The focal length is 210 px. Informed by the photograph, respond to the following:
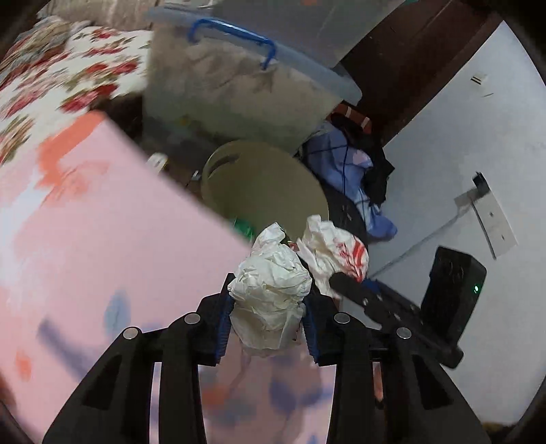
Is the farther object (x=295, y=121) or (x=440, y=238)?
(x=440, y=238)

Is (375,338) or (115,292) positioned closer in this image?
(375,338)

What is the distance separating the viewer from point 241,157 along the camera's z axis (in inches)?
14.17

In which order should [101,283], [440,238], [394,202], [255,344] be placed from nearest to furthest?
[255,344] → [101,283] → [440,238] → [394,202]

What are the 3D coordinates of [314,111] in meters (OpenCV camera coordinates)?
(0.085, -0.214, 0.331)

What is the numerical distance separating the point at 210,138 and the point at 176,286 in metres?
0.362

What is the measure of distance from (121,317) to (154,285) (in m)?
0.045

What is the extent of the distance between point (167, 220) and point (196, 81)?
0.299 metres

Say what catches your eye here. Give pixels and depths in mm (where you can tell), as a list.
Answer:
- floral bedspread (61, 79)
- pink play mat (102, 256): 151 mm
- crumpled white paper wad (273, 283): 100 mm
- tan waste bin (262, 180): 405 mm
- lidded clear storage box (246, 89)

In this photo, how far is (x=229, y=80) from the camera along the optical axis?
0.994 ft

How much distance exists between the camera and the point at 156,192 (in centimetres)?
20.9

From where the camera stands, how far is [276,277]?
102 mm

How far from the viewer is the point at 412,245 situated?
0.624 m

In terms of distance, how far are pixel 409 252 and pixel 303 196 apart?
523 millimetres

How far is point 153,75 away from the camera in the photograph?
305 millimetres

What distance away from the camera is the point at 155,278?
0.549 feet

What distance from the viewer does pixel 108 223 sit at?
6.60 inches

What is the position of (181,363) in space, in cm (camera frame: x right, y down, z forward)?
(-2.7, 4.3, 5.3)
